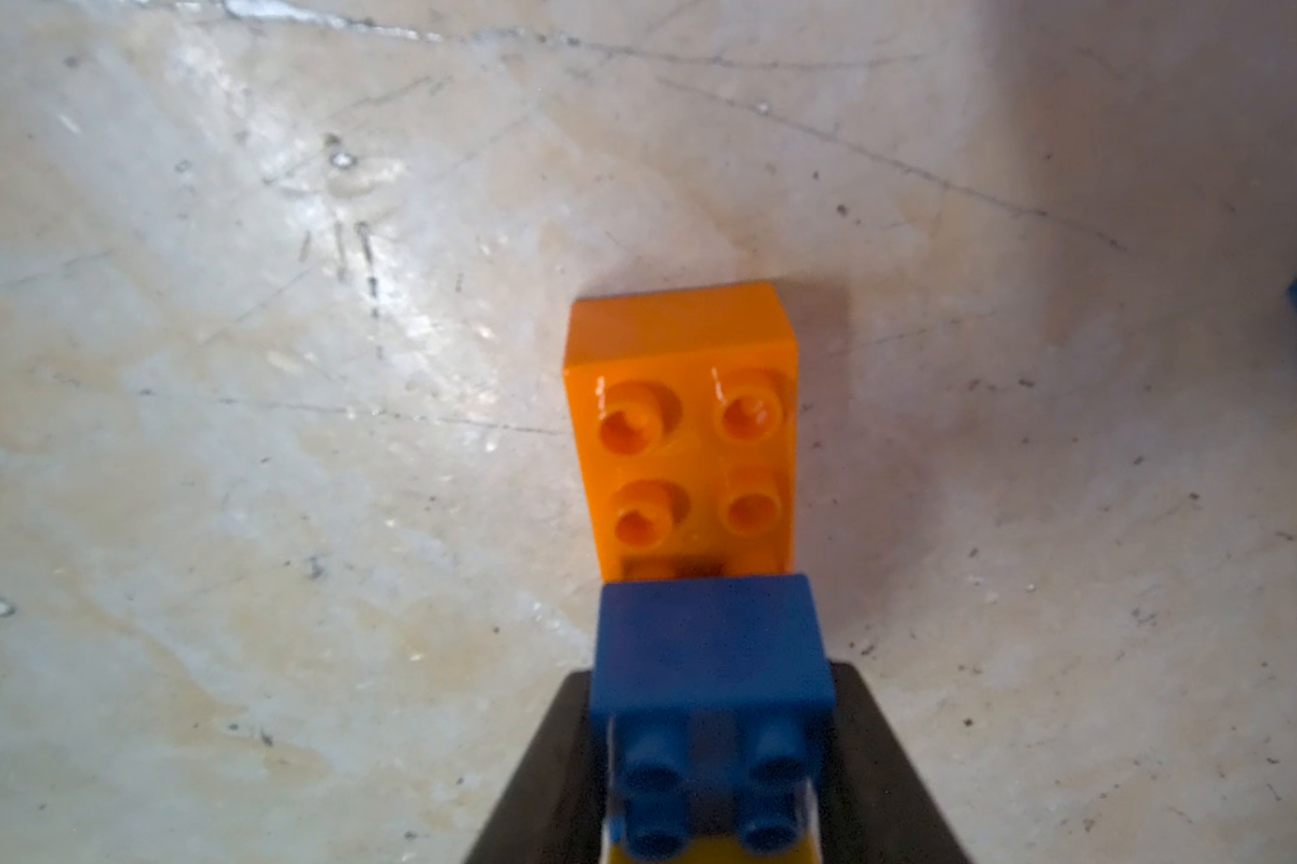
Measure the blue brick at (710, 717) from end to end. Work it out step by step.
Physical size ≈ 3.0 cm
Endpoints: (592, 724), (832, 711)
Size in the image = sqrt((832 - 592)^2 + (724 - 711)^2) = 240 px
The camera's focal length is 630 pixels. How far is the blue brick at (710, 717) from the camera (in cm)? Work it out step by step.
Distance = focal length * physical size / size in the image = 630 * 3.0 / 240 = 7.9 cm
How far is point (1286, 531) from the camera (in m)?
0.148
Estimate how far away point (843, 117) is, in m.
0.091
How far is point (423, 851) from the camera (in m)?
0.168
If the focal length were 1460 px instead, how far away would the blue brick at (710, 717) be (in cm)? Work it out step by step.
Distance = focal length * physical size / size in the image = 1460 * 3.0 / 240 = 18.2 cm
